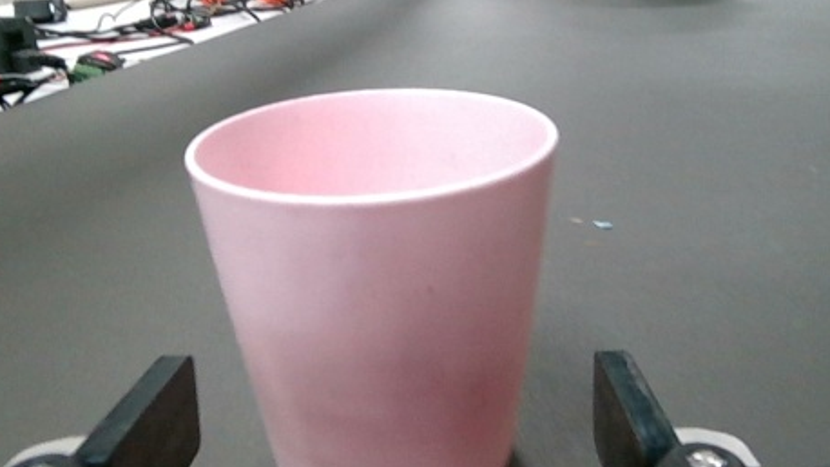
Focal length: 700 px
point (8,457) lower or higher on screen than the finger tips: lower
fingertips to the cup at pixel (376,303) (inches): 2.1
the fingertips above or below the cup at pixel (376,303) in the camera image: below
